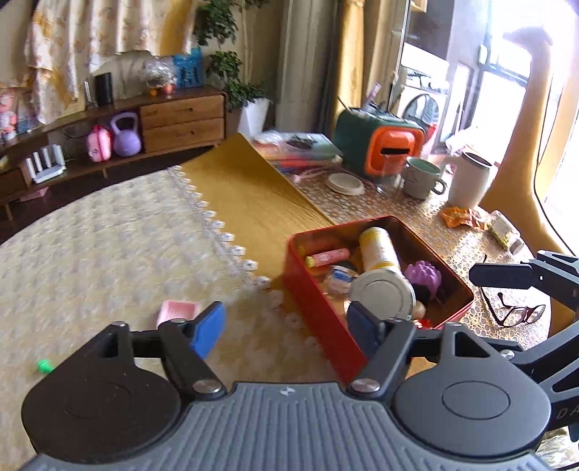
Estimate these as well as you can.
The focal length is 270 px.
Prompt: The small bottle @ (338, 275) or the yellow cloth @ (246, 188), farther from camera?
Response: yellow cloth

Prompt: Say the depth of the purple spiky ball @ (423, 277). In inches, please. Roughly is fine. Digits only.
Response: 12

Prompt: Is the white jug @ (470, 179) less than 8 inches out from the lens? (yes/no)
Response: no

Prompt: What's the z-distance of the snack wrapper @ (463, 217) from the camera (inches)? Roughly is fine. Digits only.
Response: 19

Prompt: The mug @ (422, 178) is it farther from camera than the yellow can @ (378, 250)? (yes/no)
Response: yes

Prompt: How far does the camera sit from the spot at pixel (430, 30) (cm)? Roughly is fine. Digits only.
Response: 143

